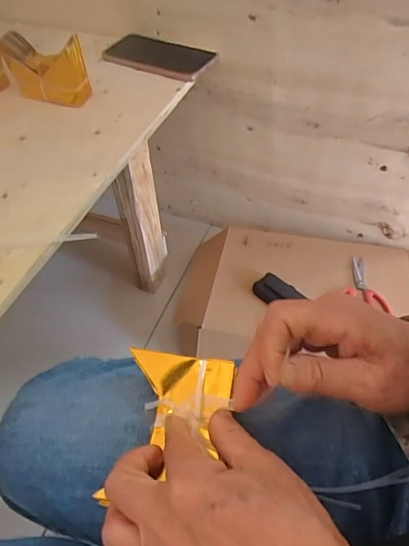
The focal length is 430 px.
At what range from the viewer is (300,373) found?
0.788 ft

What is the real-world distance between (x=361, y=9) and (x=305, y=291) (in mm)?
427

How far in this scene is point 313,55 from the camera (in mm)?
606

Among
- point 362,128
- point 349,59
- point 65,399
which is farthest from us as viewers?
point 362,128

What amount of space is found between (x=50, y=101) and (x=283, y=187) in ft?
1.471

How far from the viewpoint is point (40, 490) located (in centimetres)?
30.4

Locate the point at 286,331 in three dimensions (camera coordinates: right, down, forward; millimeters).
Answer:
(45, 32, 238)

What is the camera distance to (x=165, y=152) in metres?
0.865

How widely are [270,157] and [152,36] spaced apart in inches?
11.14

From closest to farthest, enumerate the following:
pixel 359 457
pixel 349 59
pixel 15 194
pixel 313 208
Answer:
pixel 359 457 < pixel 15 194 < pixel 349 59 < pixel 313 208

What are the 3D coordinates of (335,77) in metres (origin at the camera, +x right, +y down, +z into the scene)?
(0.187, -0.279, 0.621)

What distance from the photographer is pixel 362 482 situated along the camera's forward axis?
0.272m

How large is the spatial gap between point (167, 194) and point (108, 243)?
0.175 metres

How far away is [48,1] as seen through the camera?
2.351ft

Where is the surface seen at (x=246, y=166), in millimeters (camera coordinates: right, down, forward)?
(81, -204, 829)

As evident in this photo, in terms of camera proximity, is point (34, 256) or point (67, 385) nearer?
point (67, 385)

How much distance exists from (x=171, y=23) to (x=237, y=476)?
64.5cm

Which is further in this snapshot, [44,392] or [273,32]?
[273,32]

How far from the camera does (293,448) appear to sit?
0.293 m

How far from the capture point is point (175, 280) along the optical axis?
110.7cm

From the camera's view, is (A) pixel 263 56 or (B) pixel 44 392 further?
(A) pixel 263 56

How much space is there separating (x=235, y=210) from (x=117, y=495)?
766 millimetres

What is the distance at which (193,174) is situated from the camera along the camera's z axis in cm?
89.8
